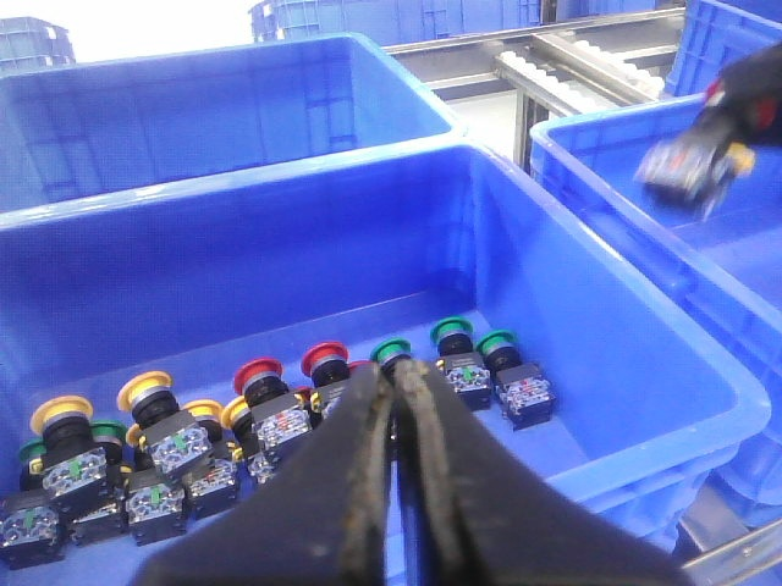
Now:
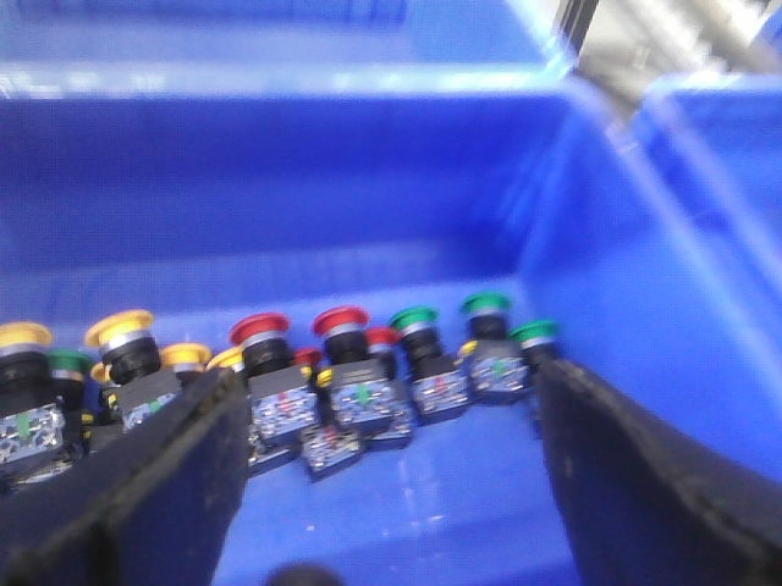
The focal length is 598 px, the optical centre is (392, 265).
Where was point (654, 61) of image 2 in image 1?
hidden
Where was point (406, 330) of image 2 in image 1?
[384, 360]
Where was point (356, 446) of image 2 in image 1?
hidden
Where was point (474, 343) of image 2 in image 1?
[444, 359]
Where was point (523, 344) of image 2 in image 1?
[486, 353]
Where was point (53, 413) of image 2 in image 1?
[96, 456]
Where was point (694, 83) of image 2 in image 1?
[568, 121]
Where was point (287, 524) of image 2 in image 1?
hidden
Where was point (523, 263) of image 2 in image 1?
[478, 294]
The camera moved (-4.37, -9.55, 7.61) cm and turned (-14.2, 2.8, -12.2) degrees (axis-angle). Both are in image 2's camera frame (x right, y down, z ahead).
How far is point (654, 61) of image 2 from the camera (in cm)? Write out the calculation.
Match in image 1: hidden, so can't triangulate
Estimated depth ≈ 87.8 cm
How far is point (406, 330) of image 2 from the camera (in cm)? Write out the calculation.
Match in image 1: (384, 360)
Lens distortion: small
Corrected for the turn = (384, 360) rotated by (14.2, -2.8, 12.2) degrees = (351, 205)
Disparity in y = 205 - 330 = -125 px
Pixels from centre = 205 - 265 = -60 px
Depth = (focal length × move down - pixels from centre × move ahead) / disparity = (598 × (-9.55) - (-60) × 7.61) / (-125) = (-5710.9 - (-456.6)) / (-125) = -5254.3 / (-125) = 42.0 cm
